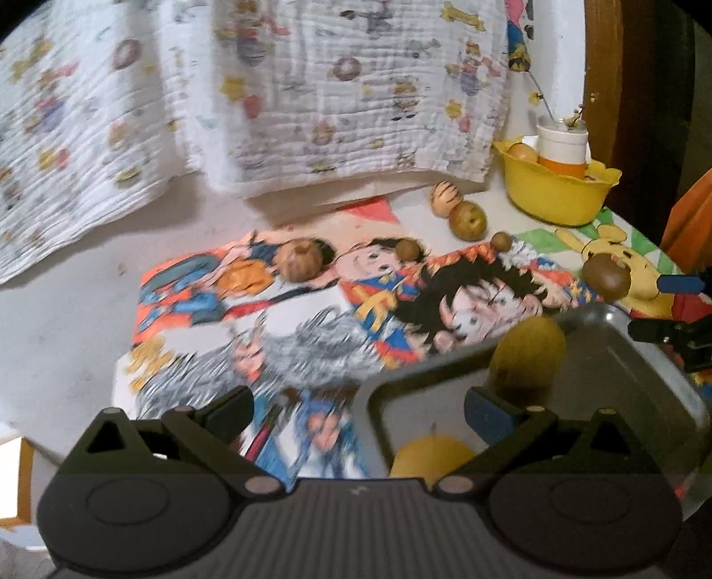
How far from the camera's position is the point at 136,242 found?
37.0 cm

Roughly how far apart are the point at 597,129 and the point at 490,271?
40.0 cm

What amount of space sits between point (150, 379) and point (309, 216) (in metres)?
0.30

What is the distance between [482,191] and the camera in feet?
1.76

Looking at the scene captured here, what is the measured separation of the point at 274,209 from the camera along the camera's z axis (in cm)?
41.3

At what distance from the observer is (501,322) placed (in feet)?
0.99

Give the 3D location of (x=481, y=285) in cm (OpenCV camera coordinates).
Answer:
(13.4, -2.5, 34.5)

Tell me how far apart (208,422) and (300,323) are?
22.3cm

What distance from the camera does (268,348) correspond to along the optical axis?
0.975ft

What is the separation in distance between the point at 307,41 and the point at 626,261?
0.52m

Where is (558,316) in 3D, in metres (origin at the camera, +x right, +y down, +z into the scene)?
(0.195, 0.008, 0.281)

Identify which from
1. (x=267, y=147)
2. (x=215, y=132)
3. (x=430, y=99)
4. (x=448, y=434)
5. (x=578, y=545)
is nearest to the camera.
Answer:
(x=578, y=545)

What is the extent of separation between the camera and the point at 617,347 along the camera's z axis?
0.26 metres

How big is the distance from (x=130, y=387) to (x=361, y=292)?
25.3cm

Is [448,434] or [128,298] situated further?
[128,298]

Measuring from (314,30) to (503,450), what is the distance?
1.381 feet

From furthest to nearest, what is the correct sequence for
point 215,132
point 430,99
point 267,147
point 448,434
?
1. point 430,99
2. point 267,147
3. point 215,132
4. point 448,434

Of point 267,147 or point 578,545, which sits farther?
point 267,147

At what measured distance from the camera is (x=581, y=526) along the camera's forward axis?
3.8 centimetres

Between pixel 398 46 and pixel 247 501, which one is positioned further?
pixel 398 46

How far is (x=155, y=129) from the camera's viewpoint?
0.28 m

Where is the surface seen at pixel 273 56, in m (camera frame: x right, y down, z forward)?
(-0.094, -0.275, 0.274)

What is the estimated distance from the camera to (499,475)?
6.1cm
